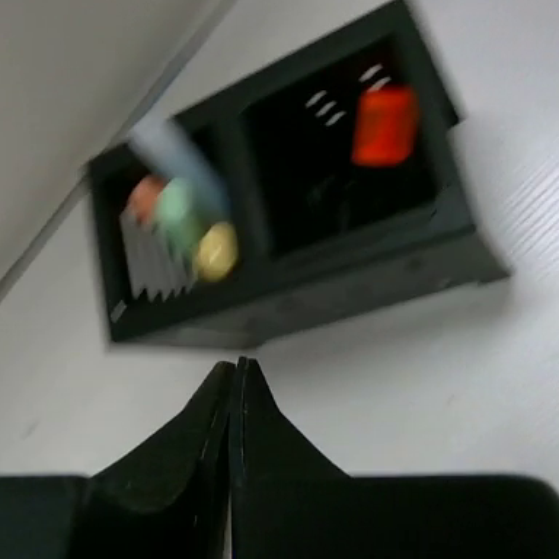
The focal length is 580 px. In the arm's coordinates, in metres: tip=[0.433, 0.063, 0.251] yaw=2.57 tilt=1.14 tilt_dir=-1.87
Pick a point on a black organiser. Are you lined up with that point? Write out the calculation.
Black organiser: pixel (300, 287)
Spot straight below the gripper: (447, 390)
Error right in the image: about -0.028 m
Error up in the image: about 0.042 m
Image right, in the arm's axes = (cos(yaw), sin(yaw)) = (cos(2.57), sin(2.57)) = (-0.841, 0.541)
Image up, in the arm's axes = (-sin(yaw), cos(yaw)) = (-0.541, -0.841)
Move = error right * image right + error up * image up = -0.028 * (-0.841, 0.541) + 0.042 * (-0.541, -0.841) = (0.001, -0.050) m
Goal = tip + move = (0.433, 0.063) + (0.001, -0.050) = (0.434, 0.013) m
Distance to move = sqrt(0.001^2 + (-0.050)^2) = 0.050 m
Lined up (within 0.02 m)? 0.050 >= 0.02, so no
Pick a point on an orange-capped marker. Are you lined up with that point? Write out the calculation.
Orange-capped marker: pixel (386, 123)
Spot straight below the gripper: (447, 390)
Error right in the image: about 0.006 m, ignoring height (the point only appears left of the landing spot because of the viewpoint)
Error up in the image: about 0.122 m
Image right, in the arm's axes = (cos(yaw), sin(yaw)) = (cos(2.57), sin(2.57)) = (-0.841, 0.541)
Image up, in the arm's axes = (-sin(yaw), cos(yaw)) = (-0.541, -0.841)
Move = error right * image right + error up * image up = 0.006 * (-0.841, 0.541) + 0.122 * (-0.541, -0.841) = (-0.071, -0.099) m
Goal = tip + move = (0.433, 0.063) + (-0.071, -0.099) = (0.362, -0.036) m
Distance to move = sqrt((-0.071)^2 + (-0.099)^2) = 0.122 m
Lined up (within 0.02 m)? 0.122 >= 0.02, so no
